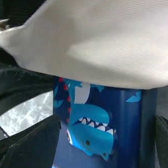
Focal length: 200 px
1. Depth of point (33, 68) from the viewer, in meters?
0.150 m
2. Depth of point (52, 84) from the viewer, in meters?
0.205 m
3. Depth of point (12, 40) from the viewer, in meters?
0.120 m
4. Depth of point (17, 67) from the viewer, in meters?
0.153 m
5. Depth of point (71, 66) from the viewer, in meters?
0.134 m
